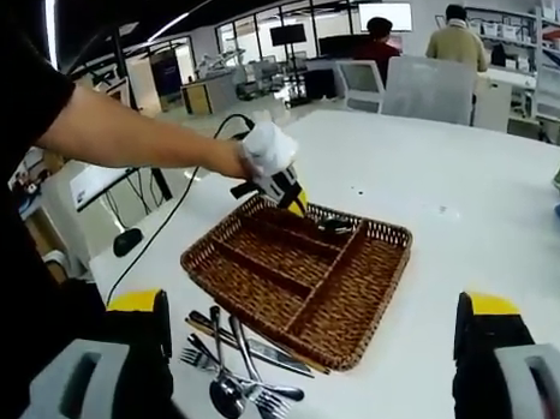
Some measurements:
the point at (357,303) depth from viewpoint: 362 mm.
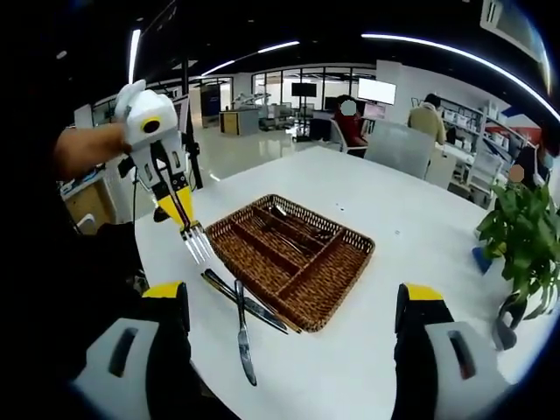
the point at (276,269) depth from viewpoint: 398 mm.
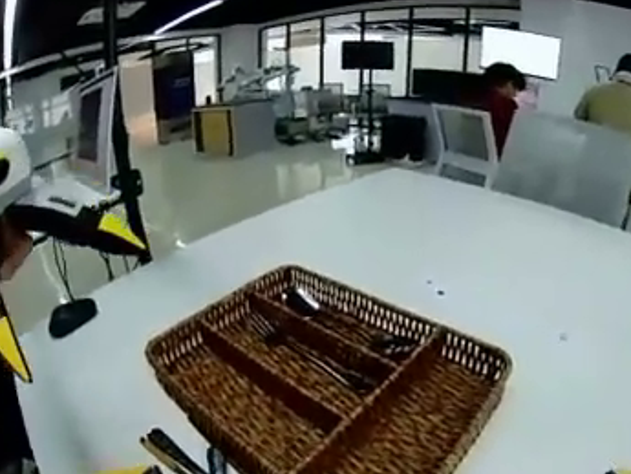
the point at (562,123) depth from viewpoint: 1008 mm.
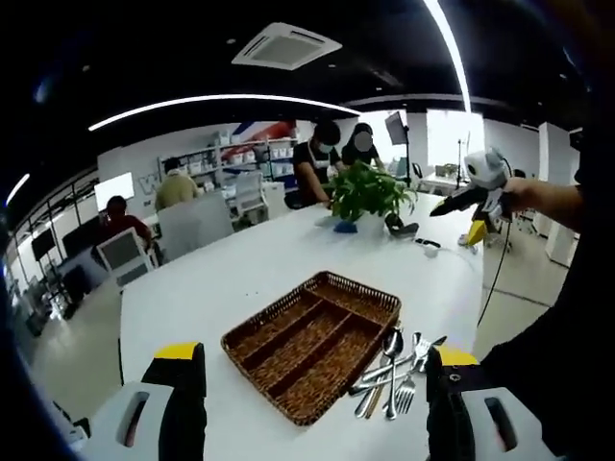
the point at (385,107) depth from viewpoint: 4401 mm.
